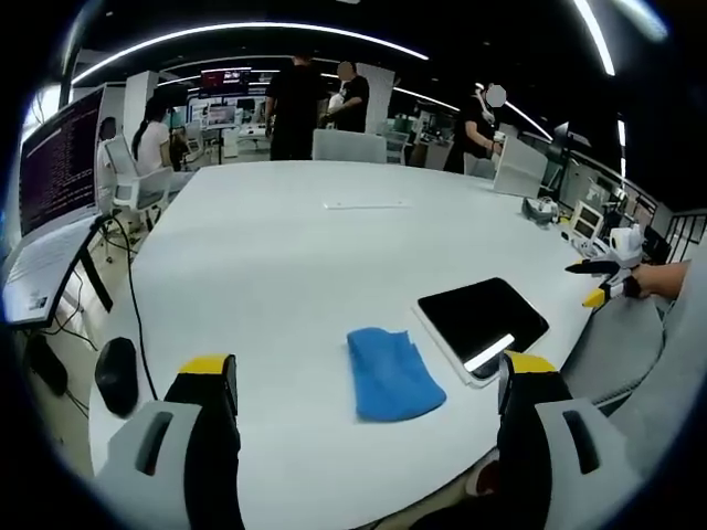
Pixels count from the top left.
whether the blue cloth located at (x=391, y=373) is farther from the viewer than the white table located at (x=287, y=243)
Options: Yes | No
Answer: No
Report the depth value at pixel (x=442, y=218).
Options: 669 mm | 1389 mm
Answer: 669 mm
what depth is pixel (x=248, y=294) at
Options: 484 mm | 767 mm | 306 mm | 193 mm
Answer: 306 mm
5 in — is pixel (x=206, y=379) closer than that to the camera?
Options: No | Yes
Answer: Yes
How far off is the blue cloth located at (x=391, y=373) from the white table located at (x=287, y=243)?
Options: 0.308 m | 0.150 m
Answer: 0.308 m
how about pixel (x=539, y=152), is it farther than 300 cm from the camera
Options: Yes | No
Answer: No
